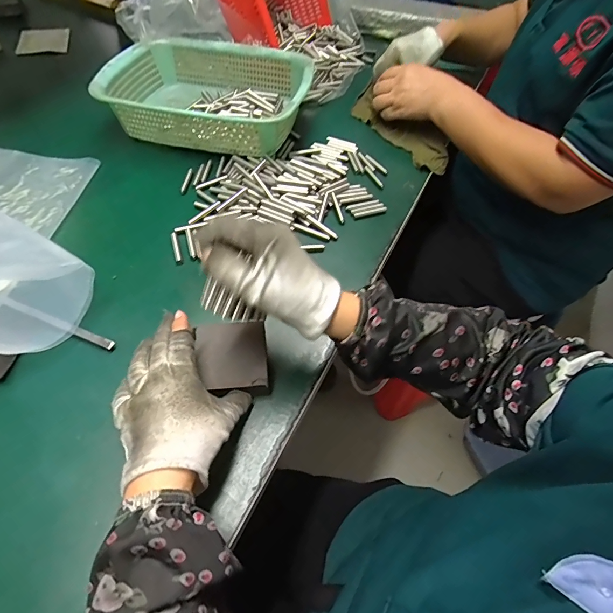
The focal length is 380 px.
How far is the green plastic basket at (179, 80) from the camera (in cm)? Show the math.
Edges: (91, 80), (298, 107)
Physical size: about 32.3 cm
Size in pixels = sqrt((298 - 91)^2 + (107 - 80)^2) = 209 px
Depth = focal length * physical size / size in pixels = 380 * 32.3 / 209 = 58.7 cm
